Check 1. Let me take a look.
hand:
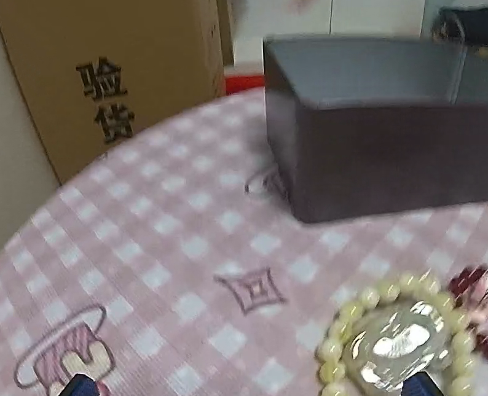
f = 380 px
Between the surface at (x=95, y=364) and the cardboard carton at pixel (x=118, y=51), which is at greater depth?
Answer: The cardboard carton at pixel (x=118, y=51)
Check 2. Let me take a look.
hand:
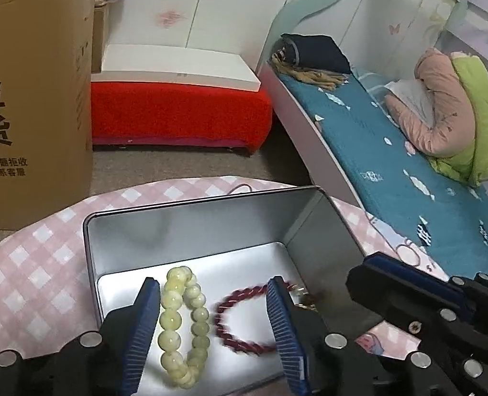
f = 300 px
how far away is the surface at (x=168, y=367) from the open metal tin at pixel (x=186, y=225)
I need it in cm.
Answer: 7.7 centimeters
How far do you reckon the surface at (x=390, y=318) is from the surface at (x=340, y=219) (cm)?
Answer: 8.6 centimeters
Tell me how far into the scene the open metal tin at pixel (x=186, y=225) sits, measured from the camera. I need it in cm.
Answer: 16.1 centimeters
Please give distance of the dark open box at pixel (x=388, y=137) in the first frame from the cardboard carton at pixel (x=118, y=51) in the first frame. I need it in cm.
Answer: 72.9 centimeters
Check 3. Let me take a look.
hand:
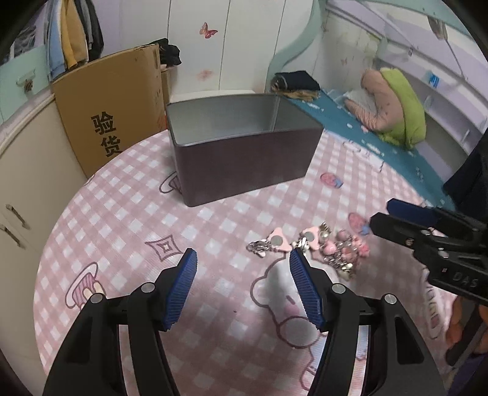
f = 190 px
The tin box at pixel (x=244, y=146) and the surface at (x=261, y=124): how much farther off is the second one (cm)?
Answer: 10.1 centimeters
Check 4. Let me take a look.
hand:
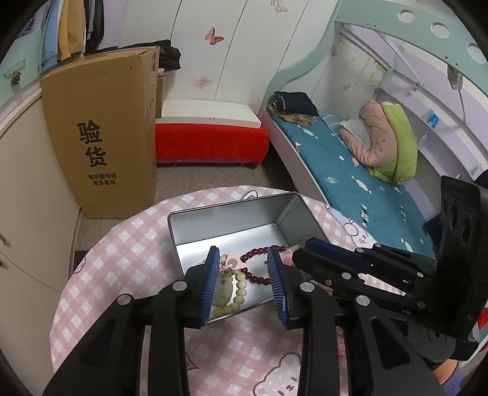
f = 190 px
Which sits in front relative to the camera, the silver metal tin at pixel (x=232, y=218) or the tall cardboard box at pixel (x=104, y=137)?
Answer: The silver metal tin
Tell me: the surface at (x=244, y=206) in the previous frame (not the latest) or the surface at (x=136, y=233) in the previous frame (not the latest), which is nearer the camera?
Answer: The surface at (x=136, y=233) in the previous frame (not the latest)
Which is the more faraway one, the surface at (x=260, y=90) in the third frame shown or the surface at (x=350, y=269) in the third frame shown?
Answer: The surface at (x=260, y=90) in the third frame shown
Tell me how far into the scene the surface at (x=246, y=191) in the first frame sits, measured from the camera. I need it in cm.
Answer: 21.6 centimeters
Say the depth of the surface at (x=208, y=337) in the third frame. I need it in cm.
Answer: 10.5 centimeters
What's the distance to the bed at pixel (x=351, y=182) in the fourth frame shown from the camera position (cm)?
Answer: 97.5 centimeters
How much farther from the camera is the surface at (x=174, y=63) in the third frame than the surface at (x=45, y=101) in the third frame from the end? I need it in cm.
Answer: 31.9 centimeters
